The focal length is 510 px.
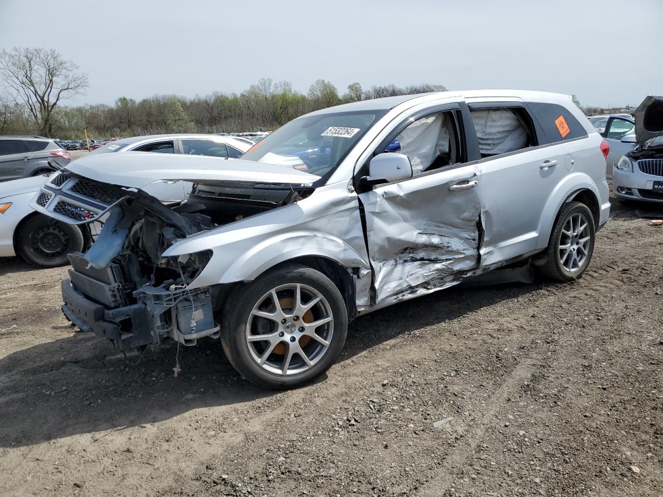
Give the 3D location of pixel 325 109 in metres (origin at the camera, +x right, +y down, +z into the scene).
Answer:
(-0.06, -1.34, 4.91)

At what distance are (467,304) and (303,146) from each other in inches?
85.5

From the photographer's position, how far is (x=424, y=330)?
437cm

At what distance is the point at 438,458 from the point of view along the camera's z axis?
271 centimetres

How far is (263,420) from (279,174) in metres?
1.58

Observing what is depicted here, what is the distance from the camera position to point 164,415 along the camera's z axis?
3279 millimetres

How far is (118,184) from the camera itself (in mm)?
3037

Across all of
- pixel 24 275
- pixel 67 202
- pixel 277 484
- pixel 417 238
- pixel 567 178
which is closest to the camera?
pixel 277 484

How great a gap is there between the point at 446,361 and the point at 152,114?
245 ft

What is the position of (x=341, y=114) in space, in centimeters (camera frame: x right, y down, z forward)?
(9, -116, 441)

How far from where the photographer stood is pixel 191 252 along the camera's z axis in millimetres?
3031

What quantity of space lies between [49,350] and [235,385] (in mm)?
1841

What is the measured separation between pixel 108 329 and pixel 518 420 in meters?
2.54

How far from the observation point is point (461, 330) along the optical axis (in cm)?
434

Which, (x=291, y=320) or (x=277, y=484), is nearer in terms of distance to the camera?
(x=277, y=484)

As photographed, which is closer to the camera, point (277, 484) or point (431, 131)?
point (277, 484)

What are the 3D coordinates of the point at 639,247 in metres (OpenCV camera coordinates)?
(4.07, -0.02, 6.73)

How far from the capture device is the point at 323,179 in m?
3.62

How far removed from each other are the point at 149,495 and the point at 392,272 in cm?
220

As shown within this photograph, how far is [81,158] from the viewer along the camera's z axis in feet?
12.7

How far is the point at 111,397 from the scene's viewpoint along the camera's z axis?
353 cm

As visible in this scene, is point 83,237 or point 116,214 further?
point 83,237

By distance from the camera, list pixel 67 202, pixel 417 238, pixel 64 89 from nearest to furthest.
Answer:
pixel 67 202, pixel 417 238, pixel 64 89
